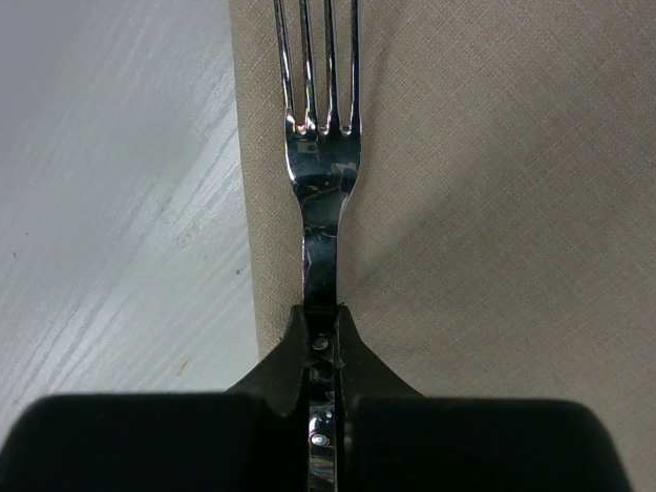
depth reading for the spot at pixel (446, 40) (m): 0.125
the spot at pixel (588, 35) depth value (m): 0.120
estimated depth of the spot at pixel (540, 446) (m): 0.030
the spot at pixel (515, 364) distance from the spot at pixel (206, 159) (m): 0.141
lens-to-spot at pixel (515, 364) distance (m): 0.159
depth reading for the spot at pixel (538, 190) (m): 0.136
